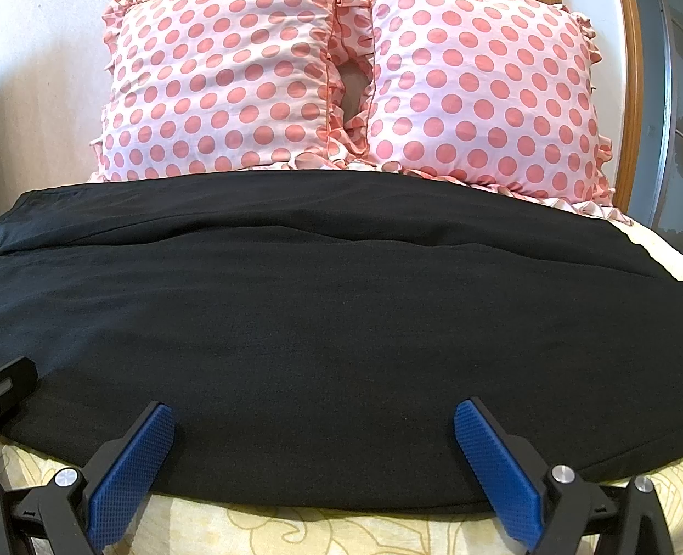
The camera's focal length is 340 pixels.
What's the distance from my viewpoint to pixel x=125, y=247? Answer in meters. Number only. 0.226
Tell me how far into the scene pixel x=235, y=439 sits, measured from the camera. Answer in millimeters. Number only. 96
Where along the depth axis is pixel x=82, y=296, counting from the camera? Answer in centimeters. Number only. 16.7
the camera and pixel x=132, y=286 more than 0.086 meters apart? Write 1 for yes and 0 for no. 1
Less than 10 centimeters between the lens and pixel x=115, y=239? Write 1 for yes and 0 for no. 0
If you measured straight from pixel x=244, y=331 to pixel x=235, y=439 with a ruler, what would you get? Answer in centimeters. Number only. 5.6
